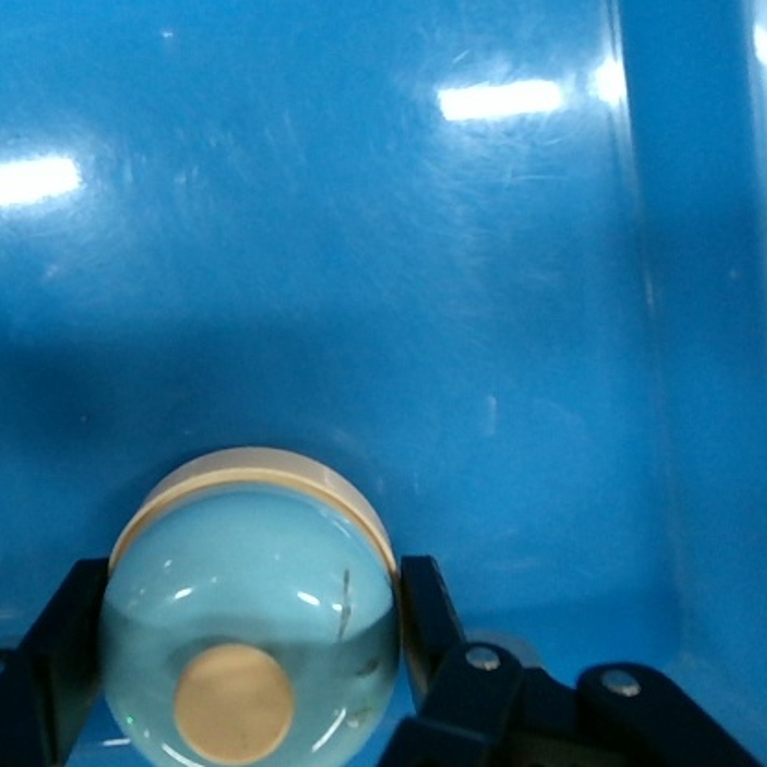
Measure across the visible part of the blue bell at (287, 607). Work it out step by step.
Actual size ~ 5.6 cm
Endpoints: (102, 607), (400, 607)
Size in pixels = 400 - 102 = 298 px
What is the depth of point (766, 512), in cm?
13.6
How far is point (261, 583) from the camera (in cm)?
12.5
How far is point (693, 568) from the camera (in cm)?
15.8
